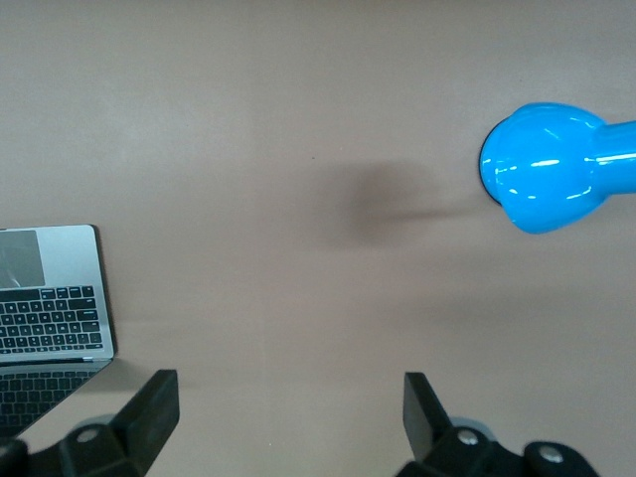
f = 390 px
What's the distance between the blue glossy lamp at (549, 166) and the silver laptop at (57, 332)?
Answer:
68.0cm
